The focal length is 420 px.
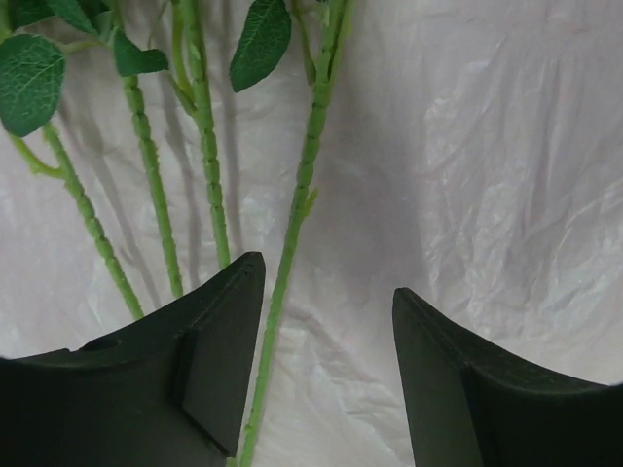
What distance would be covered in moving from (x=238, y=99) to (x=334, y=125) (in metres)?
0.037

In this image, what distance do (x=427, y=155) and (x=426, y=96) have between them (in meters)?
0.020

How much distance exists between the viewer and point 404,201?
15.6 cm

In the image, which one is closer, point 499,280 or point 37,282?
point 499,280

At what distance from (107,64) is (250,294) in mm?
111

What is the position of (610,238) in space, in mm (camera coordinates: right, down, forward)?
(101, 2, 138)

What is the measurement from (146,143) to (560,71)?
0.471 feet

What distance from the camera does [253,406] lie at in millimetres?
207

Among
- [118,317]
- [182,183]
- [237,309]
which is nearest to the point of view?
[237,309]

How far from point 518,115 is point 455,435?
0.107 metres

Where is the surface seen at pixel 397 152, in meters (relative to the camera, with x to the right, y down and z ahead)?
(0.031, -0.029, 0.151)

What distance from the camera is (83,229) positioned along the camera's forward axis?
0.196m

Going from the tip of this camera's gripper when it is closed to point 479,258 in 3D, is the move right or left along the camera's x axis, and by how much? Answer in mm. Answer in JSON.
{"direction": "right", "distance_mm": 58}

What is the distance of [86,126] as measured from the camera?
0.585ft

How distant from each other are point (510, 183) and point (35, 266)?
21.9cm

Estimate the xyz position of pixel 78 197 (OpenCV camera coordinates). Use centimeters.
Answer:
(-9.5, -1.5, 17.3)

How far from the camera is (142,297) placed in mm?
201

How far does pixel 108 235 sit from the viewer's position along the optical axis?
0.637ft

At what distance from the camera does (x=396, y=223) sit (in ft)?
0.521

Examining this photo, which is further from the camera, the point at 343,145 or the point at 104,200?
the point at 104,200

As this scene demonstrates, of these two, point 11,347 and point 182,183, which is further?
point 11,347

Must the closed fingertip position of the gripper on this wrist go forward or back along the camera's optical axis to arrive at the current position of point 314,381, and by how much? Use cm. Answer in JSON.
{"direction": "forward", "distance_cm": 4.6}

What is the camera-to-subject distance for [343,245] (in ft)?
0.551

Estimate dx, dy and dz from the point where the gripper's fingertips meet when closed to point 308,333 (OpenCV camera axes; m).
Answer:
(-0.005, 0.024, 0.038)

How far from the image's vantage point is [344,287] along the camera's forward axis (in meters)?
0.174

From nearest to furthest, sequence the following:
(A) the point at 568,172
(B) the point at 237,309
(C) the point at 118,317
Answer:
1. (B) the point at 237,309
2. (A) the point at 568,172
3. (C) the point at 118,317

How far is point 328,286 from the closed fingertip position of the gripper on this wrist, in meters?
0.027
